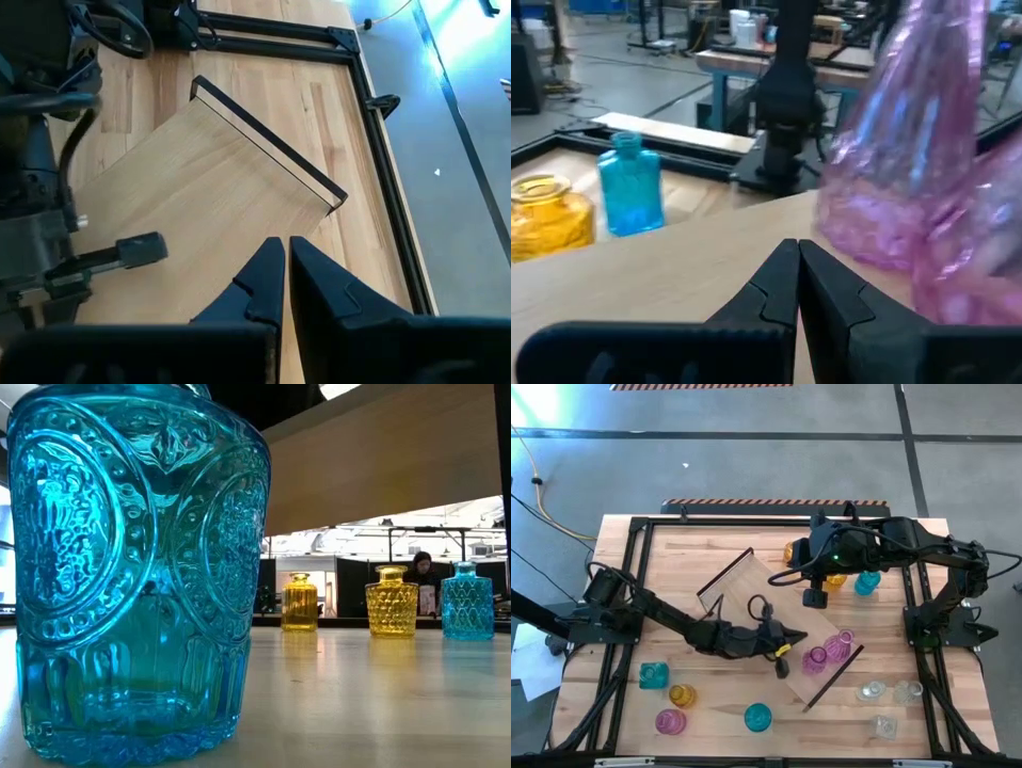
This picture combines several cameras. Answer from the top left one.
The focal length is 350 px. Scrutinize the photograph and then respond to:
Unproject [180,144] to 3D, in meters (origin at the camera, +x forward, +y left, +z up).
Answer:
(0.364, 0.079, 0.050)

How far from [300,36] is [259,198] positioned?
452mm

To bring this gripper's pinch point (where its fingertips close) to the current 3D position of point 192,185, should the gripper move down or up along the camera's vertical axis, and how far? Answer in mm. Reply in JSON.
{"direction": "up", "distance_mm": 26}

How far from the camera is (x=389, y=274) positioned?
0.532 meters

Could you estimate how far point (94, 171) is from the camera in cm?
47.5

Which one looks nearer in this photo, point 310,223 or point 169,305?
point 169,305

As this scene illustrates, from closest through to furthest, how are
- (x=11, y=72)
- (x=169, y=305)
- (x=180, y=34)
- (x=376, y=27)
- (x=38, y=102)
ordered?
(x=38, y=102) → (x=11, y=72) → (x=169, y=305) → (x=180, y=34) → (x=376, y=27)

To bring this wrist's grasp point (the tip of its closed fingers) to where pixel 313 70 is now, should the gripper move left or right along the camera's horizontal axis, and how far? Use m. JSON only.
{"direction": "right", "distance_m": 0.102}

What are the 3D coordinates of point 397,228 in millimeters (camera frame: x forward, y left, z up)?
(559, -229, -57)

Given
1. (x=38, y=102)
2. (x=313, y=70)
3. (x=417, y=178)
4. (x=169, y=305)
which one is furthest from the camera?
(x=417, y=178)

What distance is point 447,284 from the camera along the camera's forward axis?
1.555 meters

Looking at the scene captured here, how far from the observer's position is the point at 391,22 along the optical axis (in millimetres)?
2243

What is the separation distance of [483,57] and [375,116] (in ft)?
7.463

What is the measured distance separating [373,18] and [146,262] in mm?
2410

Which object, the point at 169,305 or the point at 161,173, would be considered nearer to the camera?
the point at 169,305

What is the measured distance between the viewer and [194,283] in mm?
312

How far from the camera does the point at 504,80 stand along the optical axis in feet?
7.490

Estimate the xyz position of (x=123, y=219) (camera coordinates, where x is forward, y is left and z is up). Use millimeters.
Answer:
(318, 122, -25)

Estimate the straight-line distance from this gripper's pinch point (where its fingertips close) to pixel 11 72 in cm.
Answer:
21.8

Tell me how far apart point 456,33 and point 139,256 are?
2809 millimetres

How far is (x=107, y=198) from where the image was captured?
0.322 metres

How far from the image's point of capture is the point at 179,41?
0.579 m

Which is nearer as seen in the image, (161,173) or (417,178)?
(161,173)

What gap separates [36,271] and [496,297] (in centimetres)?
192.6

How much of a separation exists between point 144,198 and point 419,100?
2.041m

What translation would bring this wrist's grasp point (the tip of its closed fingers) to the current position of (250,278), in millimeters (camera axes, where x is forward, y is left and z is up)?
(-34, 11, 0)

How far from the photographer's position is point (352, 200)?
22.39 inches
